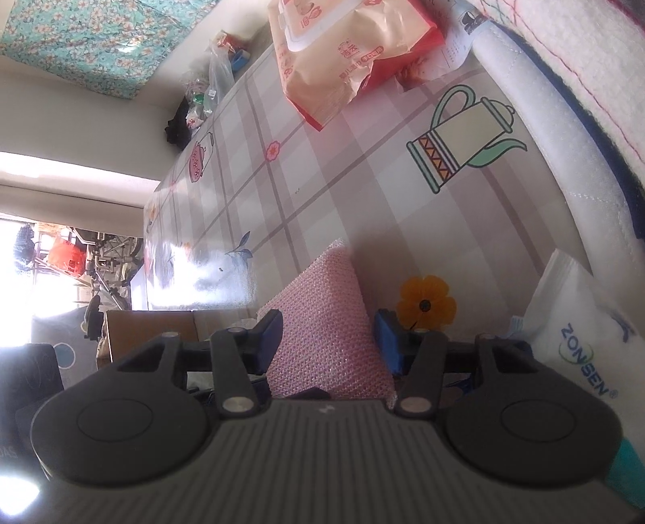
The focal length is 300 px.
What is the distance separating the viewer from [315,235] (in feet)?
0.72

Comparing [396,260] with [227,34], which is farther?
[227,34]

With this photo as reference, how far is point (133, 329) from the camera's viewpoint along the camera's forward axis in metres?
0.29

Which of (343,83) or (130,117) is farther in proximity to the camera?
(130,117)

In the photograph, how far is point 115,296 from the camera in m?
1.56

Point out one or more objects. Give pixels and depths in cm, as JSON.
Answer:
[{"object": "sponge", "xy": [327, 331], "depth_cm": 13.4}]

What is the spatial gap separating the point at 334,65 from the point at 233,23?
5.276 feet

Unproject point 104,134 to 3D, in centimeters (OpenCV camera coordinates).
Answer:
(-120.9, -60.6, 122.9)

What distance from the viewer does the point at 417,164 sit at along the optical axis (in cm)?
16.8

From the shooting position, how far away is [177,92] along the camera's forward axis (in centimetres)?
151.5

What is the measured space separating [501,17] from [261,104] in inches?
10.07

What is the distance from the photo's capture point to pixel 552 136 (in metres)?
0.11

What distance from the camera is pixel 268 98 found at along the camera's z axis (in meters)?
0.29

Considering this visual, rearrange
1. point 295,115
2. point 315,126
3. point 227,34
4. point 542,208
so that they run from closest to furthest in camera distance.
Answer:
point 542,208 < point 315,126 < point 295,115 < point 227,34

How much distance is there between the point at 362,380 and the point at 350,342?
0.70 inches

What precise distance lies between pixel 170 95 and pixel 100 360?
5.527 ft

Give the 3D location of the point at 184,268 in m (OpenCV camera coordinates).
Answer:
(-0.198, 0.030, 0.387)

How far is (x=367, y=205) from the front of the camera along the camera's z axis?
0.19 meters
